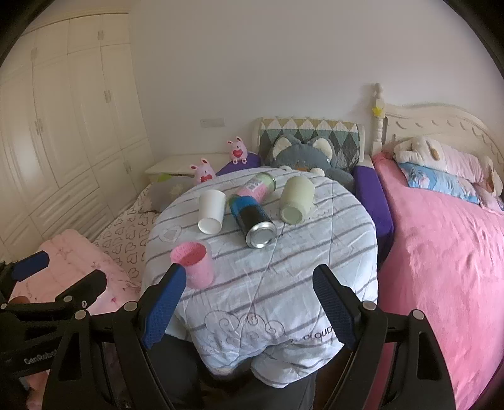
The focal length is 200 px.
Input: If the pale green cup located at x=296, y=200 and the white cup located at x=212, y=200 are sorted by x with reverse=True, which ends up last, the white cup located at x=212, y=200 or the pale green cup located at x=296, y=200?
Output: The white cup.
Input: If this photo were flipped vertically, which side of the white cup located at x=212, y=200 would the pale green cup located at x=296, y=200 appear on, left or right?
Output: Right.
